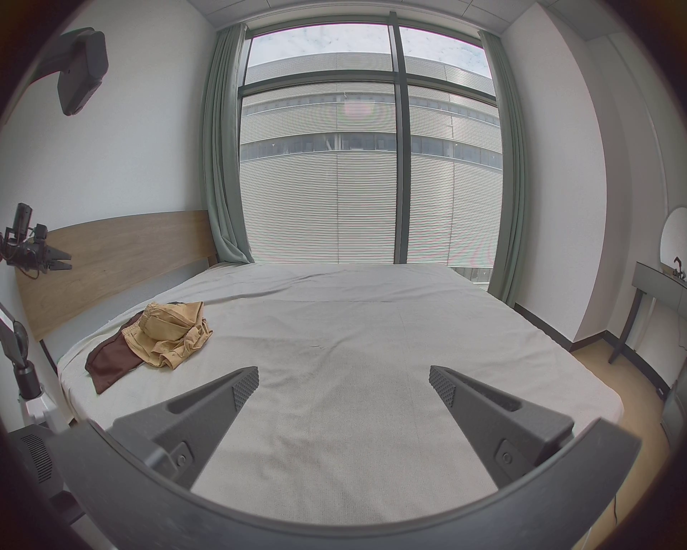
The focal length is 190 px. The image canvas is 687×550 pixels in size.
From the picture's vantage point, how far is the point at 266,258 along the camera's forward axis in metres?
1.547

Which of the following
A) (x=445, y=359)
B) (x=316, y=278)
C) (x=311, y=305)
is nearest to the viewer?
(x=445, y=359)

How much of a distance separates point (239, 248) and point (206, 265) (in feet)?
1.081

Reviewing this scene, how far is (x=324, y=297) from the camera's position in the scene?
852mm

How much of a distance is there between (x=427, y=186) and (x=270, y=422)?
1618 millimetres

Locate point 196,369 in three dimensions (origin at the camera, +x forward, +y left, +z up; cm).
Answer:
(39.4, 40.4, -25.9)

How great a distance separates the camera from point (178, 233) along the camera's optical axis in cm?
103.3

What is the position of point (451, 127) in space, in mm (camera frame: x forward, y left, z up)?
(1134, -888, 1211)

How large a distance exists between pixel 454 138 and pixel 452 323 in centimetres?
149.1

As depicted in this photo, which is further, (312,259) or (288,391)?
(312,259)

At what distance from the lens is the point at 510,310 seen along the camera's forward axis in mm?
659

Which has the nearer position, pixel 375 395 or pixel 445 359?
pixel 375 395

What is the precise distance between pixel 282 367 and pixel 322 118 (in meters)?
1.710

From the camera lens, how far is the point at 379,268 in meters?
1.321

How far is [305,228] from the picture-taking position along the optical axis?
4.871ft

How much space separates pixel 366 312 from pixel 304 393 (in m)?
0.407

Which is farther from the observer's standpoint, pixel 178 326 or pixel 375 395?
pixel 178 326

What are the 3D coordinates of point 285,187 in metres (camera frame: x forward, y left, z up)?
(1.383, 0.466, 0.711)

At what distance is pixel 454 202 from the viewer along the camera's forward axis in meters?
1.306

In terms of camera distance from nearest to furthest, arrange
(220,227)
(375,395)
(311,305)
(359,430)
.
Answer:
(359,430) → (375,395) → (311,305) → (220,227)

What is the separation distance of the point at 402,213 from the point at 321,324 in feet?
3.637

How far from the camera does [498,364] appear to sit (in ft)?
1.254

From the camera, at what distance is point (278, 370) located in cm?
42.9
